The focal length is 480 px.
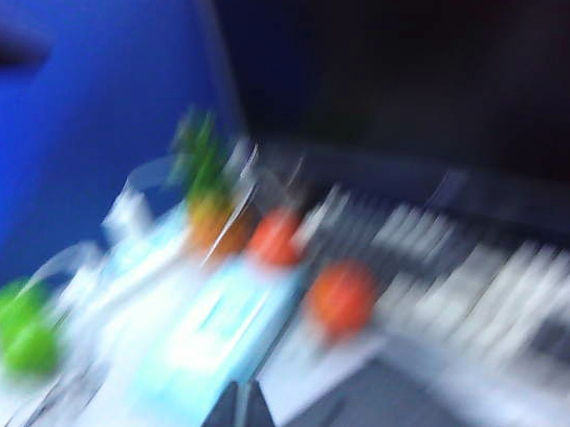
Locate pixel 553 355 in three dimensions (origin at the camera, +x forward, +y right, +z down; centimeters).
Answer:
(48.0, 26.9, 14.2)

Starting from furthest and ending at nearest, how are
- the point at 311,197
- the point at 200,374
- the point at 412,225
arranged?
the point at 311,197 > the point at 412,225 > the point at 200,374

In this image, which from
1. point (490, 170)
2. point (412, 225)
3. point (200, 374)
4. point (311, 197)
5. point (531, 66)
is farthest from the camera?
point (311, 197)

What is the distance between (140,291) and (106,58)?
14.66 inches

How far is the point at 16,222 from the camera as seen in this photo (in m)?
0.71

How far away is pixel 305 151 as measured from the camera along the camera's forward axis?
591mm

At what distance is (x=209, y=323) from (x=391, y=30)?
0.40m

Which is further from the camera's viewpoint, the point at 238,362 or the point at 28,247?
the point at 28,247

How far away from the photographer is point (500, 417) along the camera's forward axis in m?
0.46

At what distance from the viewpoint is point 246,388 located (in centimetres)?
55.8

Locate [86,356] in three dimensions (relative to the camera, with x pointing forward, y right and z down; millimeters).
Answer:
(661, -272, 196)

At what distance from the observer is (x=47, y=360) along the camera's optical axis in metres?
0.62

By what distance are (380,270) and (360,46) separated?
299 millimetres

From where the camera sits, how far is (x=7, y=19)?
644mm

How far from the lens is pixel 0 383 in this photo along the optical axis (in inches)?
25.30

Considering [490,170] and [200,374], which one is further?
[200,374]

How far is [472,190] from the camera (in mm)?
459

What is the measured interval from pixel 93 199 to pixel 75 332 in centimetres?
21.5

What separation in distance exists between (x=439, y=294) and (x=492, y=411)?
0.15m

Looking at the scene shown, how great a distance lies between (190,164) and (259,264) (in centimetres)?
18.0

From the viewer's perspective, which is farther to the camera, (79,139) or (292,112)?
(79,139)

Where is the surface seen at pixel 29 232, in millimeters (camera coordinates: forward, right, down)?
(732, -388, 29)

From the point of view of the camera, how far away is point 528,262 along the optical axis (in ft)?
1.90
